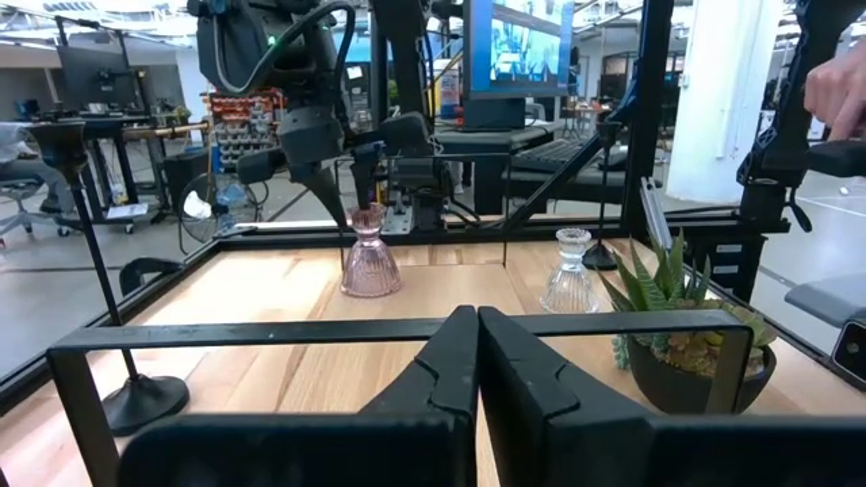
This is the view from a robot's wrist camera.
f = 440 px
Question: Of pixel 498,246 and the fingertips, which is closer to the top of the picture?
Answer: pixel 498,246

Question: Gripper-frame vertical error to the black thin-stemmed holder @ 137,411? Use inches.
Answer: down 7.2 in

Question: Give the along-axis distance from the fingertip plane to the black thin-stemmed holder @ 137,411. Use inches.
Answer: about 7.0 in

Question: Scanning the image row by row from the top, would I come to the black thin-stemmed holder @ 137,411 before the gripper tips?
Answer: no

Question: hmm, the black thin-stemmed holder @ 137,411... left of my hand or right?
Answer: left

